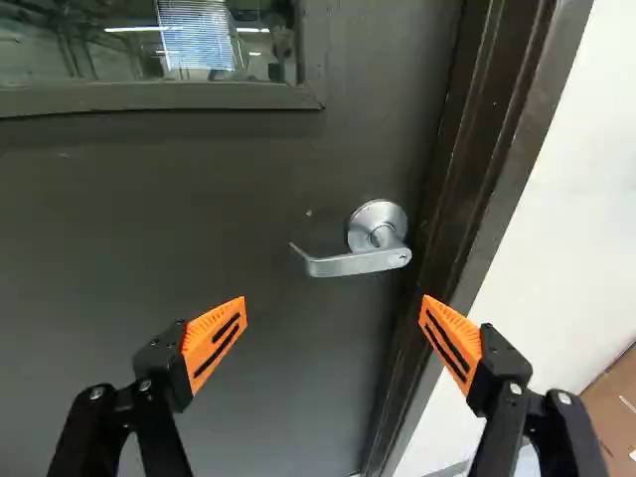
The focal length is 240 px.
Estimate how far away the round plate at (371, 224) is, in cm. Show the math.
Actual size ≈ 7.9 cm
Opposite edges: (348, 231), (405, 215)
Size in the image = √((405 − 348)² + (231 − 215)²) = 59 px
Depth = focal length × actual size / size in the image = 240 × 7.9 / 59 = 32.1 cm
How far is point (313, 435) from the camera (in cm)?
59.1
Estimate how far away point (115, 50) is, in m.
0.186
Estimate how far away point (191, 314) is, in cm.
32.3
